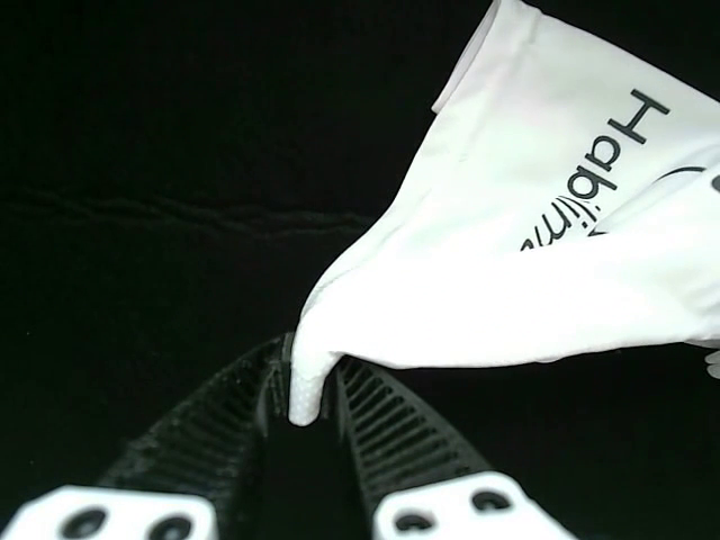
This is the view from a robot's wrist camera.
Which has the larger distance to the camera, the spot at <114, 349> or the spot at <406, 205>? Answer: The spot at <114, 349>, I'd say.
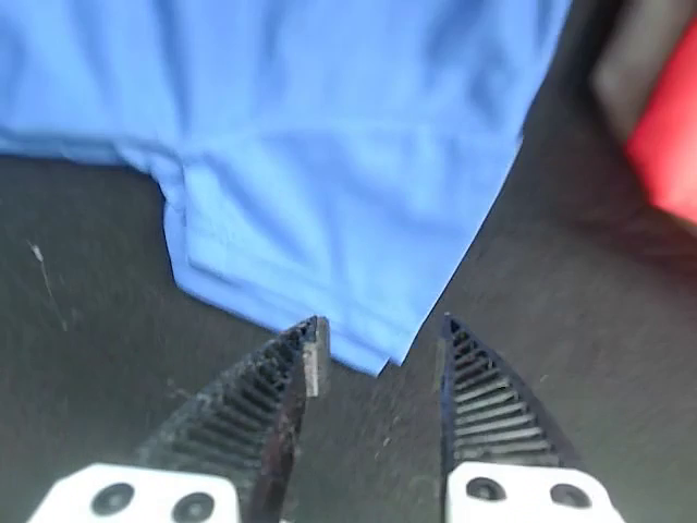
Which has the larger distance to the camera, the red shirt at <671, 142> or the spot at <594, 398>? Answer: The spot at <594, 398>, I'd say.
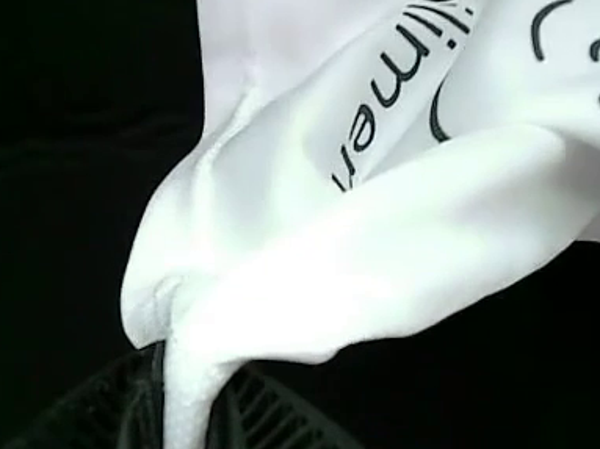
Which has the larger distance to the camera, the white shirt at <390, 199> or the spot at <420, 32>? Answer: The spot at <420, 32>, I'd say.
